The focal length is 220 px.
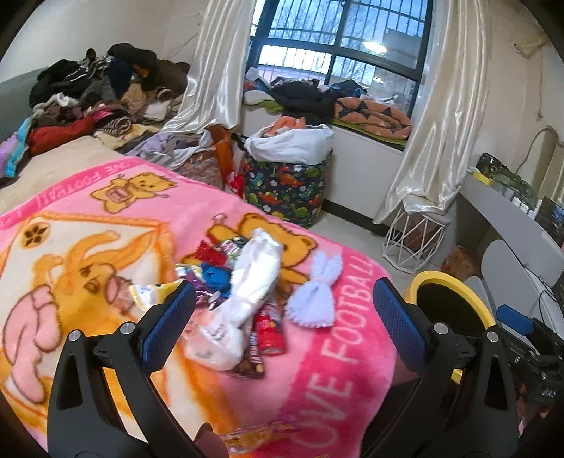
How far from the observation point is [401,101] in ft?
4.035

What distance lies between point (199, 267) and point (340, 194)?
1.440 m

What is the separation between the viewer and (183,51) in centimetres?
137.0

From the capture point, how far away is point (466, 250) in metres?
1.004

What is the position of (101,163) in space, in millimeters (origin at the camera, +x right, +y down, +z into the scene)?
(-595, -197, 510)

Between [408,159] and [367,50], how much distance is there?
140.2cm

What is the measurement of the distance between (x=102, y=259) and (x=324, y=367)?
0.344m

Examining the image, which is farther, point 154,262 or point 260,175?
point 260,175

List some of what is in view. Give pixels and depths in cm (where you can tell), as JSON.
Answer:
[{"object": "red wrapper", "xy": [270, 331], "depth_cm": 21.6}, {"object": "crumpled white plastic bag", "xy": [247, 292], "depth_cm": 22.2}, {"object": "pink bear-print blanket", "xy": [328, 356], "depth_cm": 22.5}, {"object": "dinosaur-print laundry basket", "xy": [286, 190], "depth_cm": 120.4}, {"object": "white wire stool", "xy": [412, 236]}]

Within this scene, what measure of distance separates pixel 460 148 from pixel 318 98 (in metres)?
0.997

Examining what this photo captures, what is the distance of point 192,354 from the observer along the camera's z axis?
0.157 metres

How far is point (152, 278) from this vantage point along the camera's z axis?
238 mm

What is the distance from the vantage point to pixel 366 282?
35.1 cm

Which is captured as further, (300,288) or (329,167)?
(329,167)

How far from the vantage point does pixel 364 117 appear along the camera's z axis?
1256 mm

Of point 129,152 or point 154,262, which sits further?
point 129,152

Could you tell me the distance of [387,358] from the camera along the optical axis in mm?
236

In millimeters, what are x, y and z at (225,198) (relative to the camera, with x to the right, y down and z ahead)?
(-123, -56, 464)
